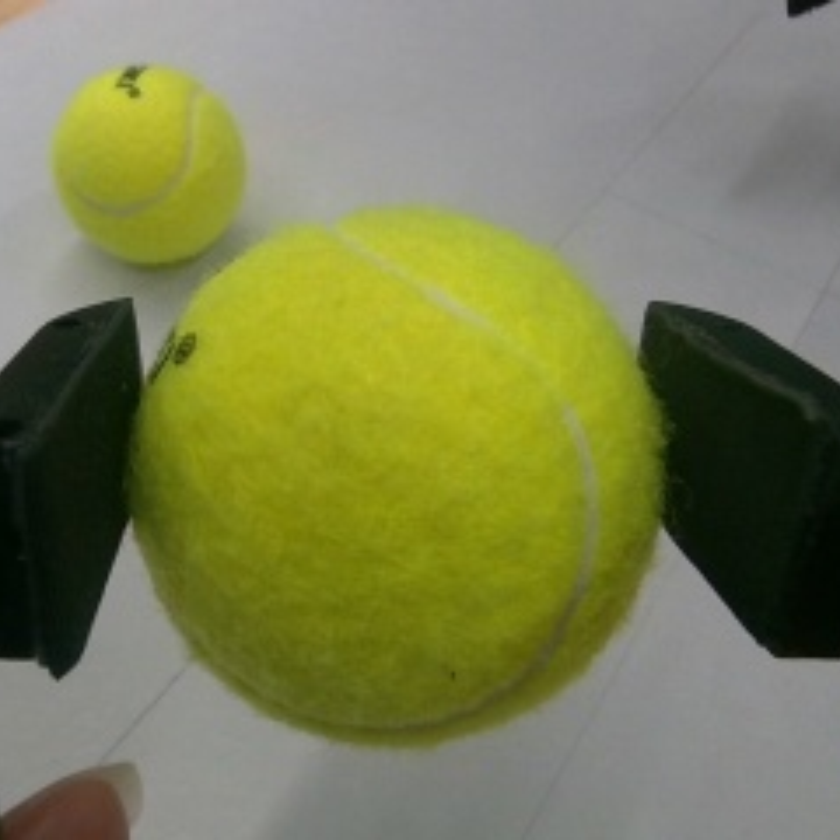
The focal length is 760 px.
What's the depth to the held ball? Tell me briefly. Somewhere near 8.2 centimetres.
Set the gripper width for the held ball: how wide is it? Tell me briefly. My estimate is 6.6 centimetres.
